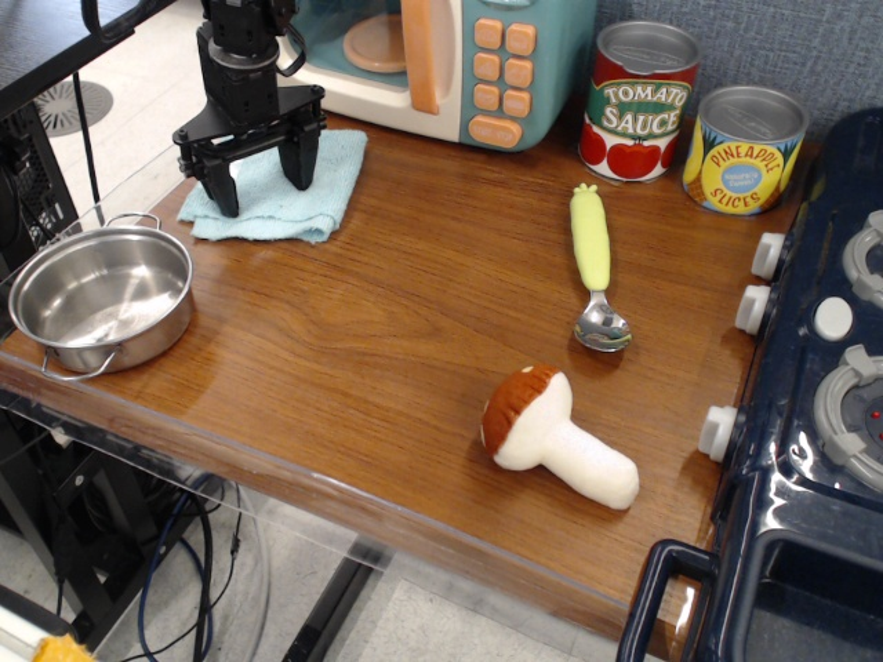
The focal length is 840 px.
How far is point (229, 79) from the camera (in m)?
0.487
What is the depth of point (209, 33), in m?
0.495
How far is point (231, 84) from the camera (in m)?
0.489
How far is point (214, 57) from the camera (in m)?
0.476
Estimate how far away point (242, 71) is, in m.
0.476
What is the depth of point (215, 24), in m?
0.466
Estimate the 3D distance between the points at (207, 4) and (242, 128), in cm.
7.3
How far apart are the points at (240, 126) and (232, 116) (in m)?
0.008
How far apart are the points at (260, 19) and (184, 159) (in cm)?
10.0
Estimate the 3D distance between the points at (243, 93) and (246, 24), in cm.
4.3
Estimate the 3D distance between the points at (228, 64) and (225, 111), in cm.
4.4
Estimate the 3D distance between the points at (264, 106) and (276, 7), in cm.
6.6
